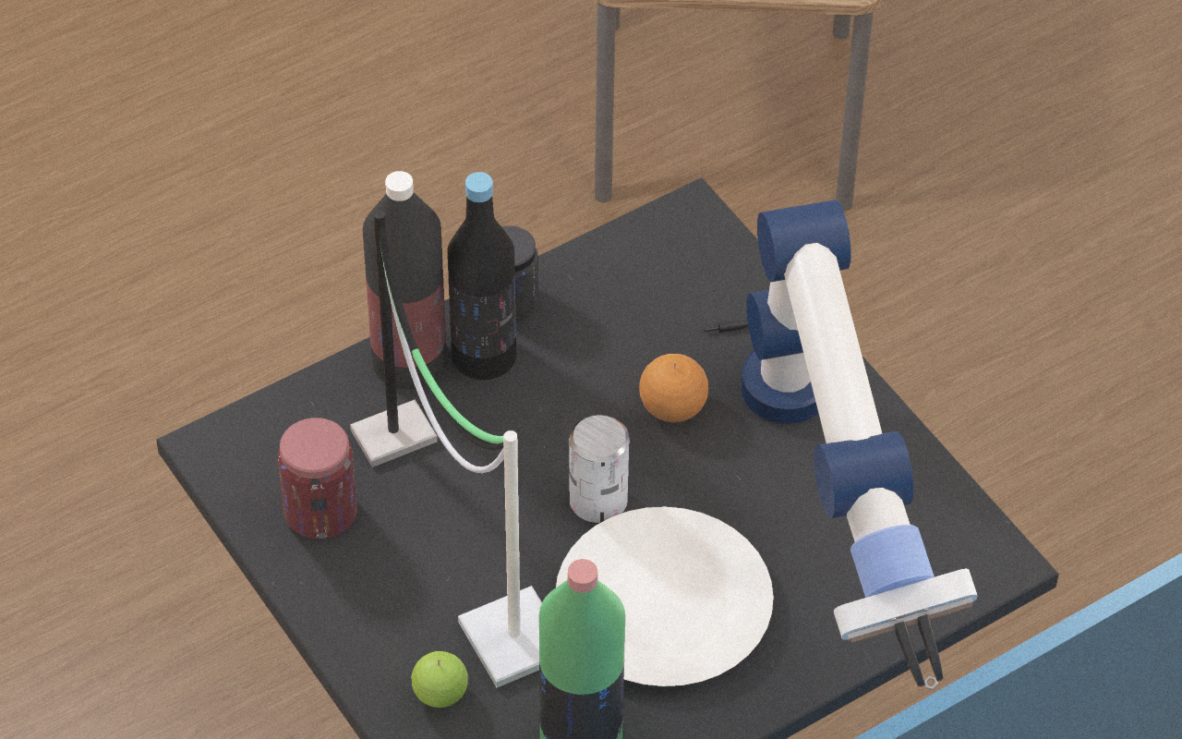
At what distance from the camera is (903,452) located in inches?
128.91

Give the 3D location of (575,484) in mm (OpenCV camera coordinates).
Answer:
(-17, 128, 3531)

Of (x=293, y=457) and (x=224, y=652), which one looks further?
(x=224, y=652)

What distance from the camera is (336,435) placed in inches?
137.28

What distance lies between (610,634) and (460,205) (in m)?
1.892

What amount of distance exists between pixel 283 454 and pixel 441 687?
31.8 centimetres

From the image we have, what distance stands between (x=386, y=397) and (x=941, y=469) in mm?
639

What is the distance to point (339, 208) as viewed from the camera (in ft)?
16.356

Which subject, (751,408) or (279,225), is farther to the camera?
(279,225)

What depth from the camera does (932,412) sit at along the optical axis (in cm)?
473.8

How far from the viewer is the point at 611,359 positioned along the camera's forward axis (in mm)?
3721

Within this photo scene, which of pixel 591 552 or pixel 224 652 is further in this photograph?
pixel 224 652

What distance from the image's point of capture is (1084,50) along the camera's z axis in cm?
521.8

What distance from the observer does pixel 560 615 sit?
3177 millimetres

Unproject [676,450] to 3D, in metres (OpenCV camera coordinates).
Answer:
(0.098, 0.093, 3.638)

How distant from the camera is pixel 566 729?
3.300 m

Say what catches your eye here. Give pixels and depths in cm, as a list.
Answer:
- jar (317, 478): 346.9 cm
- plug (729, 326): 374.2 cm

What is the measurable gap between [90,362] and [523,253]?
4.240 feet
